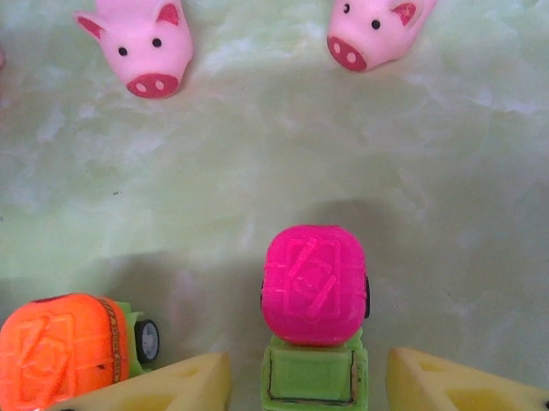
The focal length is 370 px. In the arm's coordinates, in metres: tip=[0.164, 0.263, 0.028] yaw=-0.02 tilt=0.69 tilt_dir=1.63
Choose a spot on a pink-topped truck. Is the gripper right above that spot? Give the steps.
Pink-topped truck: at (313, 310)
Going straight down, the gripper lands at: (309, 368)
Error right in the picture ≈ 0.003 m
Error up in the picture ≈ 0.014 m
Picture right, in the arm's axes = (cos(yaw), sin(yaw)) = (cos(-0.02), sin(-0.02)) = (1.000, -0.020)
Picture up, in the arm's axes = (-sin(yaw), cos(yaw)) = (0.020, 1.000)
Move = error right * picture right + error up * picture up = 0.003 * (1.000, -0.020) + 0.014 * (0.020, 1.000) = (0.003, 0.014) m
New position = tip + move = (0.164, 0.263) + (0.003, 0.014) = (0.167, 0.277) m
Length of the move = sqrt(0.003^2 + 0.014^2) = 0.014 m
Lined up (within 0.02 m)? 0.014 < 0.02, so yes
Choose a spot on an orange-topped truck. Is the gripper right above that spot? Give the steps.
Orange-topped truck: at (65, 351)
Going straight down, the gripper lands at: (309, 368)
Error right in the picture ≈ -0.054 m
Error up in the picture ≈ 0.005 m
Picture right, in the arm's axes = (cos(yaw), sin(yaw)) = (cos(-0.02), sin(-0.02)) = (1.000, -0.020)
Picture up, in the arm's axes = (-sin(yaw), cos(yaw)) = (0.020, 1.000)
Move = error right * picture right + error up * picture up = -0.054 * (1.000, -0.020) + 0.005 * (0.020, 1.000) = (-0.054, 0.006) m
New position = tip + move = (0.164, 0.263) + (-0.054, 0.006) = (0.110, 0.269) m
Length of the move = sqrt((-0.054)^2 + 0.006^2) = 0.054 m
Lined up (within 0.02 m)? 0.054 >= 0.02, so no
